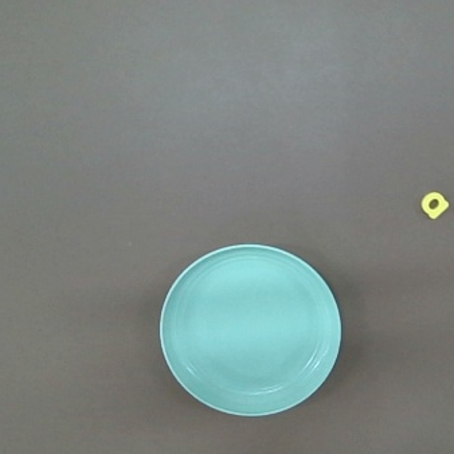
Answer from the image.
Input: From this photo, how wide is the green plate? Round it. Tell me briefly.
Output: Just about 8 inches.
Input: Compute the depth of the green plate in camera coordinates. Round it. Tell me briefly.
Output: Looks like 23 inches.
